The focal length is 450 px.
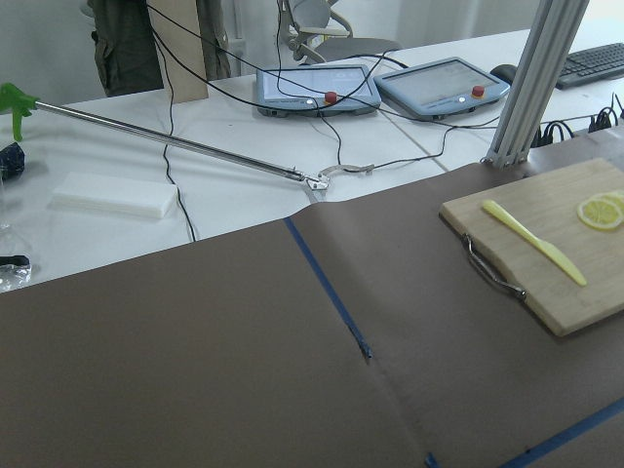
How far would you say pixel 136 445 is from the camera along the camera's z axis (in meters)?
0.416

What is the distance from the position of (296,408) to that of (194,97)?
87.0 centimetres

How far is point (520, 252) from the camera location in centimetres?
59.2

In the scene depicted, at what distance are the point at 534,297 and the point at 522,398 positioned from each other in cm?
12.9

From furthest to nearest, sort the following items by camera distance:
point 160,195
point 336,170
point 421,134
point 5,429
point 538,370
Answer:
point 421,134 → point 336,170 → point 160,195 → point 538,370 → point 5,429

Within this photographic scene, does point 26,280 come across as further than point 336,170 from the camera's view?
No

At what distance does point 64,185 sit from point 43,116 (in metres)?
0.324

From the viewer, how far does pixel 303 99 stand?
1065 millimetres

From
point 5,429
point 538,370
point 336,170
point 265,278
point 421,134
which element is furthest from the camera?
point 421,134

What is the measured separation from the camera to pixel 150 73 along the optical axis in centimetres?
141.0

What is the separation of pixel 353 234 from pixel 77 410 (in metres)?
0.384

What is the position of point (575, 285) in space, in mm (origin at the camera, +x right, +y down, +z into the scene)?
(322, 59, 553)

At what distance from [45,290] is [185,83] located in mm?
676

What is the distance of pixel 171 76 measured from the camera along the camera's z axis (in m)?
1.046

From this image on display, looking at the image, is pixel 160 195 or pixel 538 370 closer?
pixel 538 370

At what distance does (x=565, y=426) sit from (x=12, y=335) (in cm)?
58.3

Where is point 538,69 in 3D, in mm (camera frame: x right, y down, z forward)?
(321, -237, 643)

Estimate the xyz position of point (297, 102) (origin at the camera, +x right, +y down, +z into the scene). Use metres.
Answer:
(-0.034, -0.311, 1.055)

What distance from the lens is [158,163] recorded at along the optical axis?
0.923 meters

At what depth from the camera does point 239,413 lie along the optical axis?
44.1 cm

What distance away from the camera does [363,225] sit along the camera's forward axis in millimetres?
644

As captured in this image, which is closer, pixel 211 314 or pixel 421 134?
pixel 211 314

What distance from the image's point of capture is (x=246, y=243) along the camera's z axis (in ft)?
2.008
